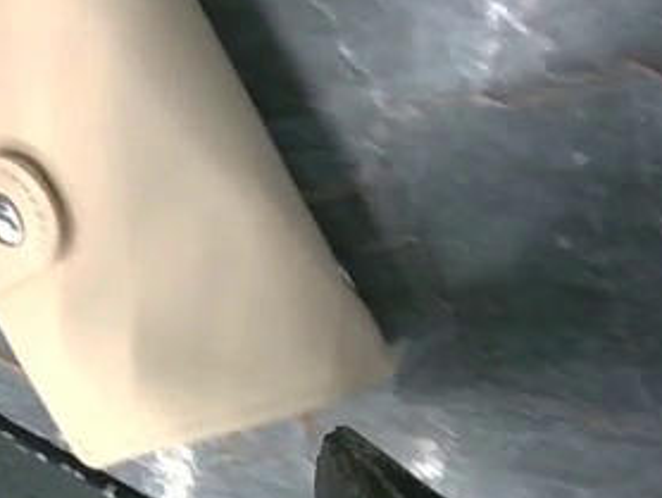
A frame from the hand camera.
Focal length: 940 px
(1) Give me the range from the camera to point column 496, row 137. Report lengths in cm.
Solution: approx. 13.4 cm
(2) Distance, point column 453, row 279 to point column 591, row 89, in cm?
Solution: approx. 3.4 cm
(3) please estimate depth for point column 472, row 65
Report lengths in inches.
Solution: approx. 5.2 in
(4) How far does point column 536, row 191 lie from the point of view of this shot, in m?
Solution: approx. 0.134 m
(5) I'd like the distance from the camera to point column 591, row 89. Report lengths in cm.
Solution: approx. 12.6 cm
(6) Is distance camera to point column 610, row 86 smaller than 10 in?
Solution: yep
